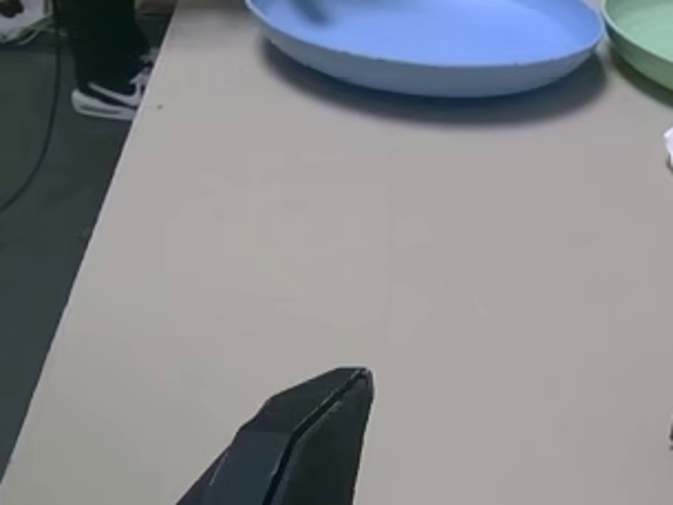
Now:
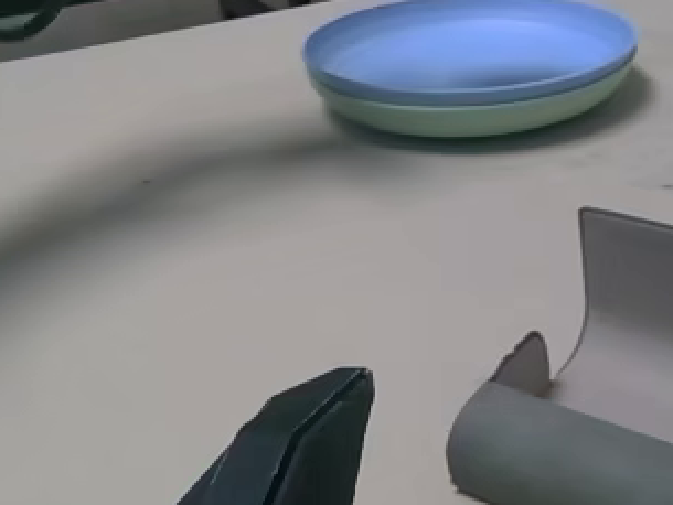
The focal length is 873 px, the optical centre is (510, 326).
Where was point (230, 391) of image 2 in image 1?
[493, 284]
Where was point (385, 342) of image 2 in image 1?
[643, 291]
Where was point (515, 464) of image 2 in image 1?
out of view
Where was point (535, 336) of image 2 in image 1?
out of view
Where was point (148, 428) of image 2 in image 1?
[416, 290]
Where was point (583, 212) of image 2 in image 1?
out of view
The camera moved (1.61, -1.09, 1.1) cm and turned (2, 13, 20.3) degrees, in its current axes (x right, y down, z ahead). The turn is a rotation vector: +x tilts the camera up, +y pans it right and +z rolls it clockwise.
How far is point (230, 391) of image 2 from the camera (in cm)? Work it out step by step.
Same point in image 1: (493, 284)
Lens distortion: small
With the camera's turn undone = (493, 284) rotated by (-2, -13, -20.3) degrees = (286, 358)
Disparity in x = 286 - 230 = 56 px
Pixels from centre = 286 - 510 = -224 px
Depth = (focal length × move right - pixels from centre × move ahead) / disparity = (873 × 1.61 - (-224) × 1.1) / 56 = (1405.53 - (-246.4)) / 56 = 1651.93 / 56 = 29.5 cm
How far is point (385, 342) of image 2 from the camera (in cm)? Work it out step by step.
Same point in image 1: (643, 291)
Lens distortion: small
With the camera's turn undone = (643, 291) rotated by (-2, -13, -20.3) degrees = (433, 312)
Disparity in x = 433 - 385 = 48 px
Pixels from centre = 433 - 510 = -77 px
Depth = (focal length × move right - pixels from centre × move ahead) / disparity = (873 × 1.61 - (-77) × 1.1) / 48 = (1405.53 - (-84.7)) / 48 = 1490.23 / 48 = 31.0 cm
